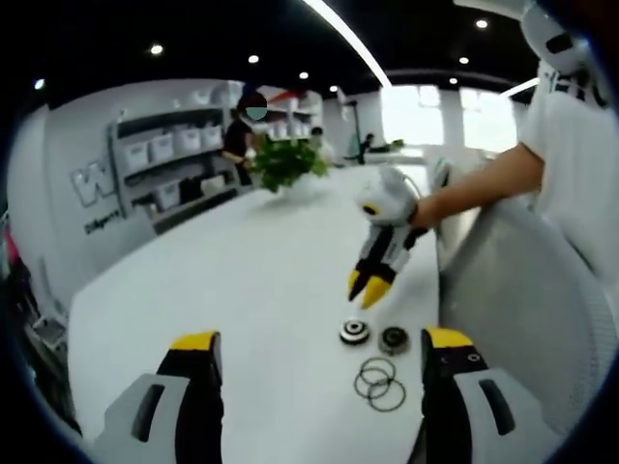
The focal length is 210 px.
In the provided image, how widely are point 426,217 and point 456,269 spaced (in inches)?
5.08

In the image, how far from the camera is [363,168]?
1.693m

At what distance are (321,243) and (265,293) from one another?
216mm

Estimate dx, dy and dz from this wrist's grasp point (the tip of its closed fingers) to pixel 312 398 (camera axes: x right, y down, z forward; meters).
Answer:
(-0.008, 0.133, 0.073)

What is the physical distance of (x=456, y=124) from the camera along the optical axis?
347.9 centimetres

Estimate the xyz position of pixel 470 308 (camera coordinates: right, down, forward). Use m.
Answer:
(0.234, 0.109, 0.235)

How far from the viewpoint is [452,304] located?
0.284m

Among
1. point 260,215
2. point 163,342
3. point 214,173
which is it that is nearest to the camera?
point 163,342

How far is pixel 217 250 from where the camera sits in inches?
23.41

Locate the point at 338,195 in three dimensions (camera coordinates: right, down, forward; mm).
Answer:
(104, -194, 951)

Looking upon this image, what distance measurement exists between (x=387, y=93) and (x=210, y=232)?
17.166 feet

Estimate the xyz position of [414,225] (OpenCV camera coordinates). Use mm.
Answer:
(143, -16, 277)

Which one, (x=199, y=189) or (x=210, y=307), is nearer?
(x=210, y=307)

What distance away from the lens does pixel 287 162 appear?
83.0cm

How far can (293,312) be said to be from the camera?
0.330 metres

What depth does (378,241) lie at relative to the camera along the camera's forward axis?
30.7 cm

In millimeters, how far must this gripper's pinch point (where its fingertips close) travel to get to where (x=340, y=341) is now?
177

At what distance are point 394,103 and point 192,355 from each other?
5.498m

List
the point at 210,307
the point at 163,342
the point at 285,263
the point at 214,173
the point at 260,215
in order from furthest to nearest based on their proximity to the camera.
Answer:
the point at 214,173 > the point at 260,215 > the point at 285,263 > the point at 210,307 > the point at 163,342

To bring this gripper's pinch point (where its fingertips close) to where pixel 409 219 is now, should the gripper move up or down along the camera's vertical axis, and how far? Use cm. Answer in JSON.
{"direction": "up", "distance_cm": 8.3}

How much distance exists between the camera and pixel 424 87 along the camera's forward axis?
347.2 centimetres

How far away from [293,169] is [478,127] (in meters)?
5.086

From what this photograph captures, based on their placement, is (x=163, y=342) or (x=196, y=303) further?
(x=196, y=303)

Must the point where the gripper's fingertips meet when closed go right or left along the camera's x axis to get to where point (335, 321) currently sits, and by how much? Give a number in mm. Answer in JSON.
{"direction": "right", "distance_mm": 25}

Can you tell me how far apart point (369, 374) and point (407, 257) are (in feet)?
0.535

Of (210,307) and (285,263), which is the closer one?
(210,307)

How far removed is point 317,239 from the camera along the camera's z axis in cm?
57.1
